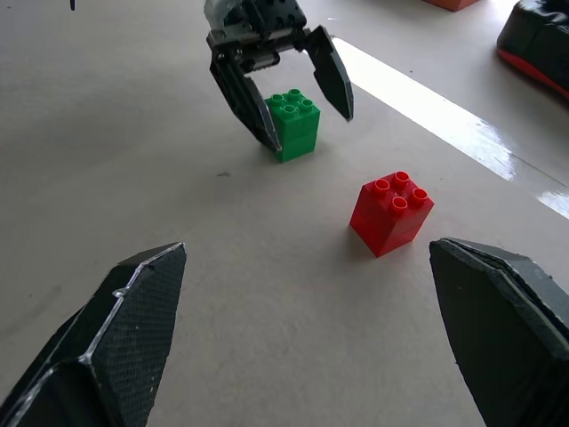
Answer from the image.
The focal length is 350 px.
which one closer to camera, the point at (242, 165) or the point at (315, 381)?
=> the point at (315, 381)
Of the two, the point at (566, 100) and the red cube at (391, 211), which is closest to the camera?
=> the red cube at (391, 211)
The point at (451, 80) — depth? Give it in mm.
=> 353 mm
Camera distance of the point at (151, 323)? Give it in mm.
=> 76 mm
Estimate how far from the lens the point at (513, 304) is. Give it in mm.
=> 65 mm
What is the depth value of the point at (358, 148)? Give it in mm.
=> 276 mm
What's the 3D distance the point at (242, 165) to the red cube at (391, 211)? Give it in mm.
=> 117 mm
